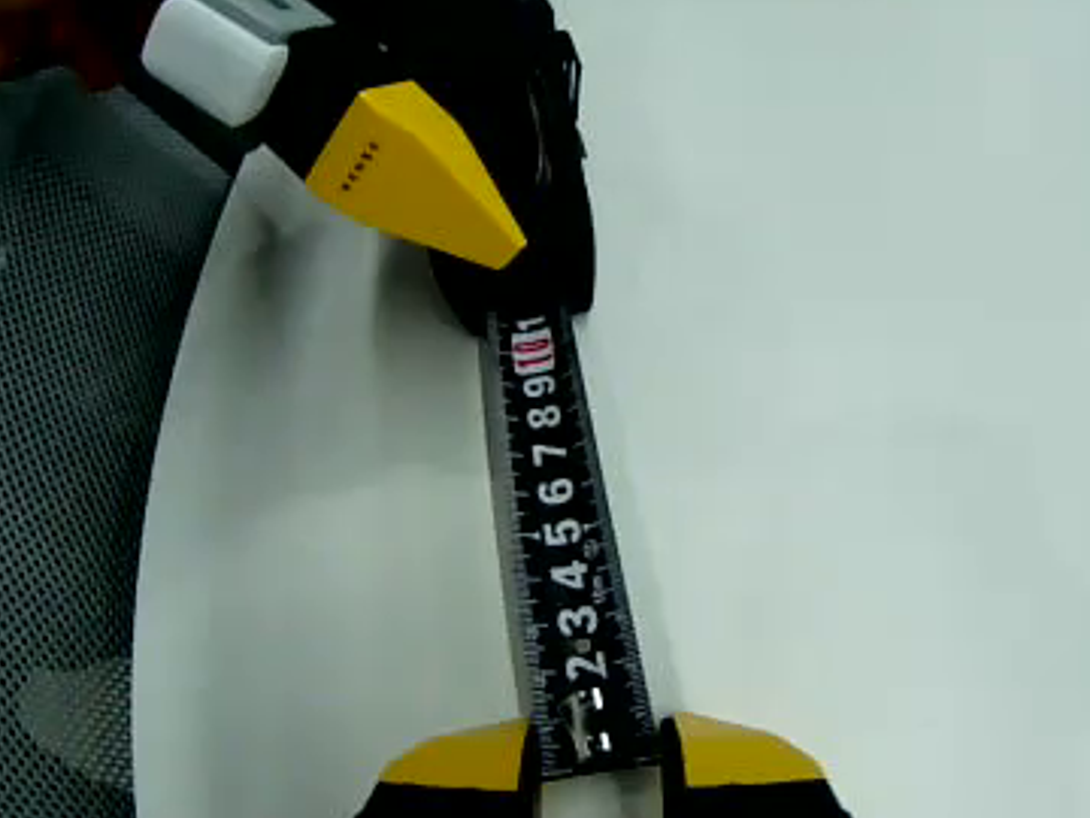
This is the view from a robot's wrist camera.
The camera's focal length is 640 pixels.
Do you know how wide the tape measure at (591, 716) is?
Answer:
Roughly 23mm.
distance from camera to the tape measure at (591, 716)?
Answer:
Close to 111mm.
